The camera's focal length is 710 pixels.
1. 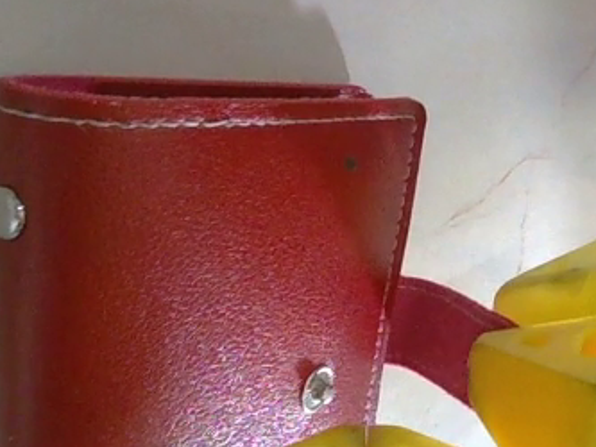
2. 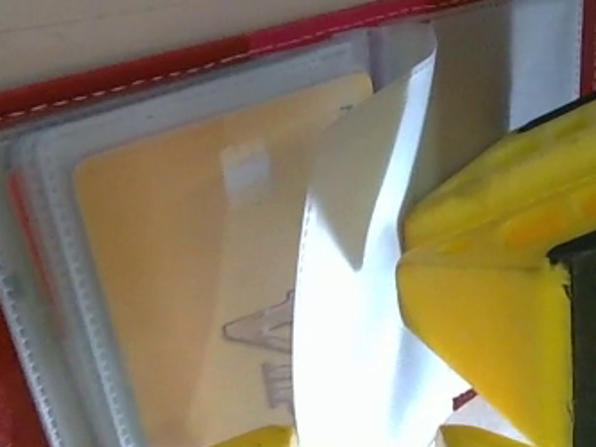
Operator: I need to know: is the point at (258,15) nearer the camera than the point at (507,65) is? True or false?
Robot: true
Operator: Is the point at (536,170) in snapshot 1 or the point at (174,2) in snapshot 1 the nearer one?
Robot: In the depth comparison of the point at (536,170) in snapshot 1 and the point at (174,2) in snapshot 1, the closer one is the point at (174,2) in snapshot 1.
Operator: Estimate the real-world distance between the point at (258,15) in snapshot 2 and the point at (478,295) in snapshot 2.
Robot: A straight line from the point at (258,15) in snapshot 2 to the point at (478,295) in snapshot 2 would be 5.9 centimeters long.
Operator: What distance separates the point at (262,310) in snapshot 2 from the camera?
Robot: The image puts the point at (262,310) in snapshot 2 at a depth of 12.4 centimeters.
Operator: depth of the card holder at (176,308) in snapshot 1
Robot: Looking through the camera, the card holder at (176,308) in snapshot 1 is about 9.9 centimeters away.
